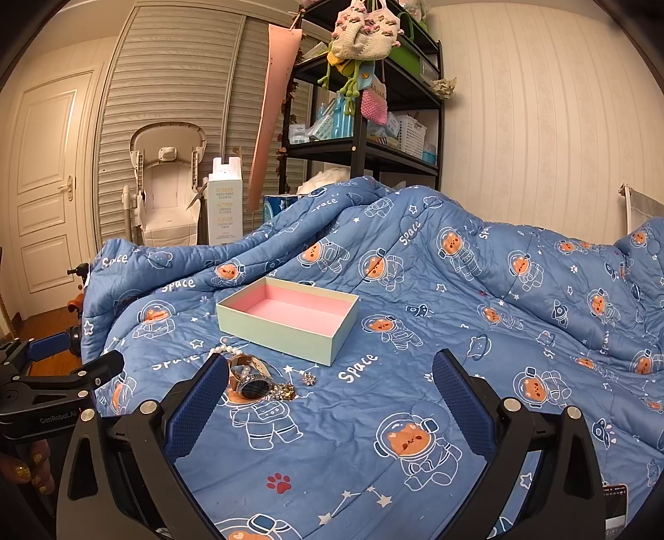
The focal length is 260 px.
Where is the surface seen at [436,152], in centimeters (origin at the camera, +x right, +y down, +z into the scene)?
(63.1, -77.1, 130.6)

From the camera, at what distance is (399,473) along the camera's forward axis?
0.183m

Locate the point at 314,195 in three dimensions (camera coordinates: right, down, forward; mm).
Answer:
(-50, -245, 706)

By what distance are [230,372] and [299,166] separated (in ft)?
6.537

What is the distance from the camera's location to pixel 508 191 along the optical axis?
3.568 feet

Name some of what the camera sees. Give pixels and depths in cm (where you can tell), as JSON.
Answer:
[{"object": "pearl bracelet", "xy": [224, 349]}, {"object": "open pale green box", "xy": [291, 328], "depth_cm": 33.7}, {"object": "rose-gold watch", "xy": [251, 380], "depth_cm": 26.1}, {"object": "blue space-print quilt", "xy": [415, 374], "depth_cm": 32.7}]

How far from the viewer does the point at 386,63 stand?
0.768 metres

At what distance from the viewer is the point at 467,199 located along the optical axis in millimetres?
1286

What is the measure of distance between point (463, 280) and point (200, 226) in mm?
1345

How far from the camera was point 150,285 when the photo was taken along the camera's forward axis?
41.6cm

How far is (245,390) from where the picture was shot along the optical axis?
0.261 m

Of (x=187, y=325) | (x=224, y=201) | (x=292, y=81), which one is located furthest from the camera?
(x=292, y=81)

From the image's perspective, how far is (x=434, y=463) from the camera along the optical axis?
0.190 m

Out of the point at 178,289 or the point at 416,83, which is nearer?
the point at 178,289

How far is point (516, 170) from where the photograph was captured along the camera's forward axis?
3.332 feet

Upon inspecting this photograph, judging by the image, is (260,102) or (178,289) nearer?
(178,289)

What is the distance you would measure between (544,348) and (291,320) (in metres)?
0.474

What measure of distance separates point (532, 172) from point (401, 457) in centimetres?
145.0
